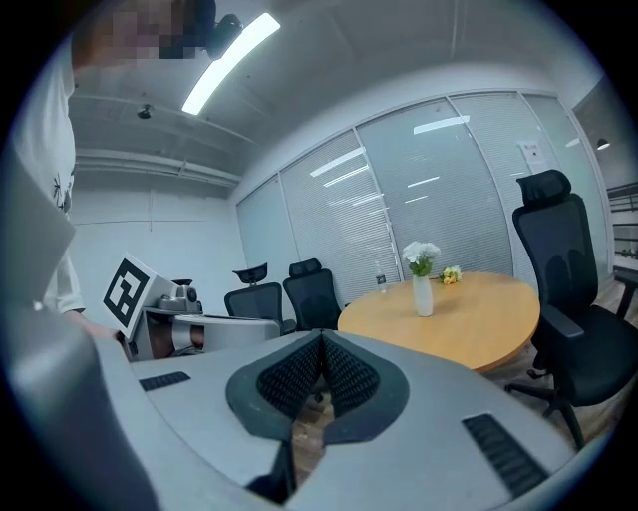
(1) Depth ordering question: point (285, 184) in front of point (260, 271) relative to the camera? Format: JSON
Solution: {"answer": false}
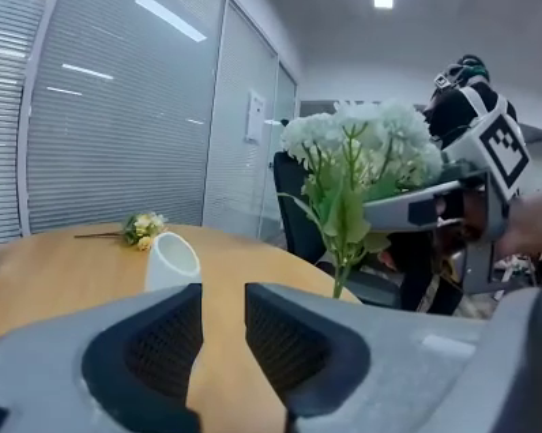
(2) Depth ordering question: point (203, 82) in front of point (380, 68) relative to the camera? Format: JSON
Solution: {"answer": true}
